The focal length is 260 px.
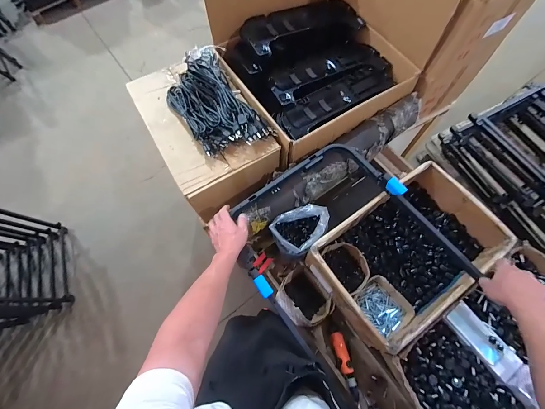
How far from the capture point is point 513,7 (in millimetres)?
801

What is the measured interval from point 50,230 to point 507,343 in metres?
2.28

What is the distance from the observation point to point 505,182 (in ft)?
4.94

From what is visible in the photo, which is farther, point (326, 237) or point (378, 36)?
point (378, 36)

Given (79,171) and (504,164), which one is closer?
(504,164)

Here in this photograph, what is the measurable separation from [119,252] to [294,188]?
141.6 centimetres

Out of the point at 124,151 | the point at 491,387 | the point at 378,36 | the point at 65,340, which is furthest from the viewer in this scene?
the point at 124,151

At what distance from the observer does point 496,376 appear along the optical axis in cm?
70.6

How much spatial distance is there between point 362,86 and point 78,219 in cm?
185.6

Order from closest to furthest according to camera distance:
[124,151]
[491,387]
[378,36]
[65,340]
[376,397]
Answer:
[491,387], [376,397], [378,36], [65,340], [124,151]

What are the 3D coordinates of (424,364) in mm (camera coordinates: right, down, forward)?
(423, 445, 730)

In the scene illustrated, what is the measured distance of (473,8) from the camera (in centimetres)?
74.1

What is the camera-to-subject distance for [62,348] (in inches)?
57.38

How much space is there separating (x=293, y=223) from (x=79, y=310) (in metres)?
1.49

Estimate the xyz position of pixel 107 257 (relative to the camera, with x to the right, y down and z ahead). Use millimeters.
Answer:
(-1049, 338, 1671)

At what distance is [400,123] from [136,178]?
1.66 m

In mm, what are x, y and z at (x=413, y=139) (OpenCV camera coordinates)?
(776, -356, 1440)

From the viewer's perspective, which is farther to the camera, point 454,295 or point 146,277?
point 146,277

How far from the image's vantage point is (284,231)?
2.837 ft

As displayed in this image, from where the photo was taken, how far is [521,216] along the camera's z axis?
4.802ft

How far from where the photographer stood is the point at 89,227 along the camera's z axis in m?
1.70

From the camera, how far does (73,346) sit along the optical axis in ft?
4.84

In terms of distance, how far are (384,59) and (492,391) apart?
44.91 inches
